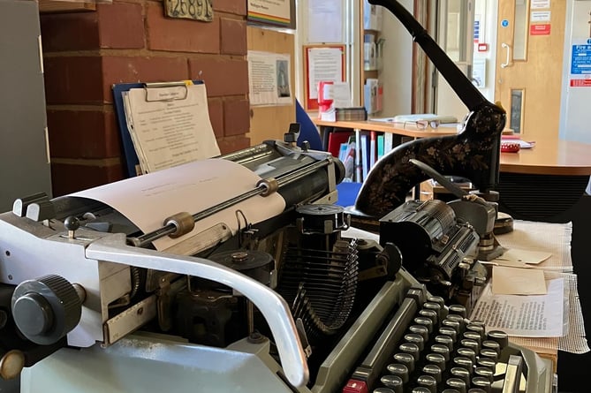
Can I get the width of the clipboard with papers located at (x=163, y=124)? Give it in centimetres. 20.7 cm.
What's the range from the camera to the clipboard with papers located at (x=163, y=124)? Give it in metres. 2.094 m.
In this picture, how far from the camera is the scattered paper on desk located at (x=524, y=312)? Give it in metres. 2.074 m.
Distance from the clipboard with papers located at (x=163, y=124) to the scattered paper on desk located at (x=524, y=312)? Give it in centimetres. 84.9 cm.
